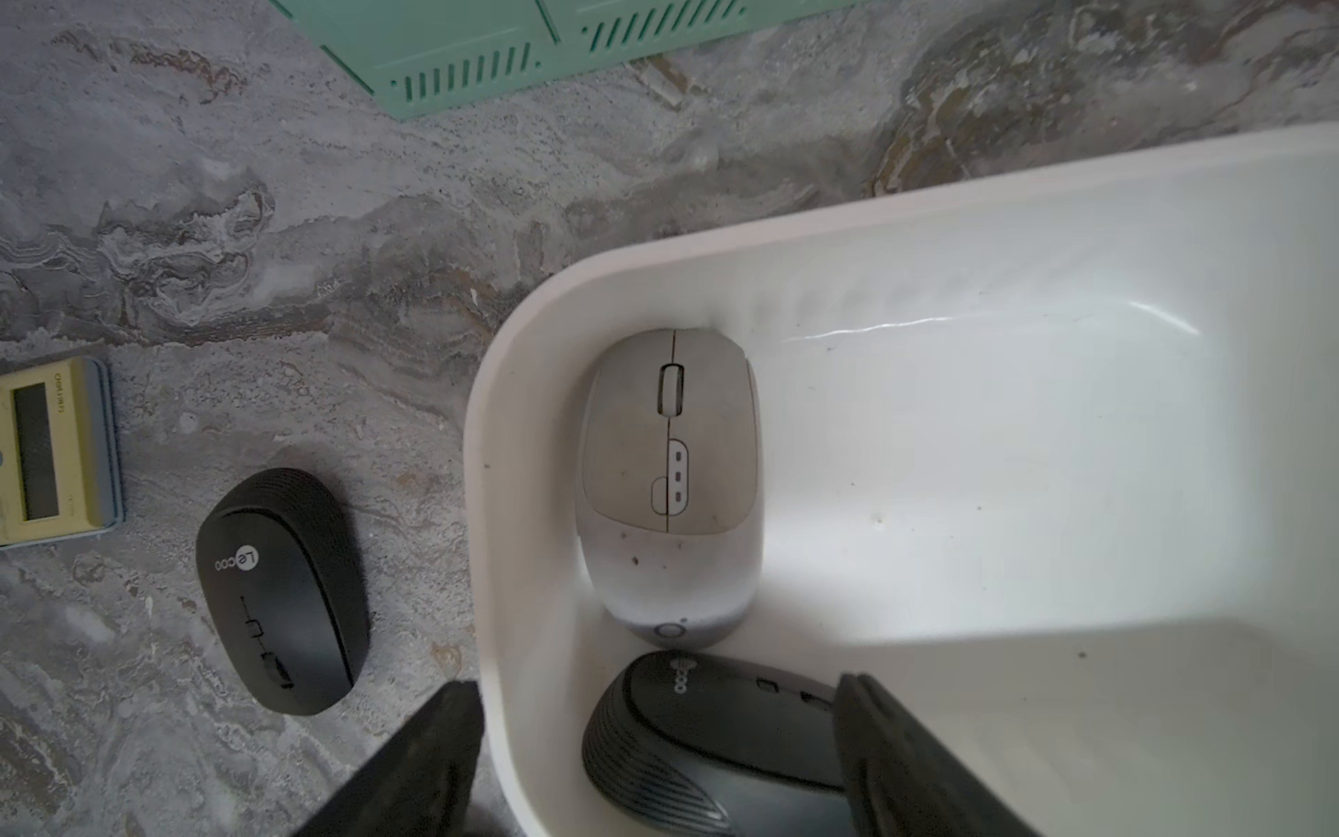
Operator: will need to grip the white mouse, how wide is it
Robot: 5.9 cm
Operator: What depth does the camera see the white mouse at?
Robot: 14.8 cm
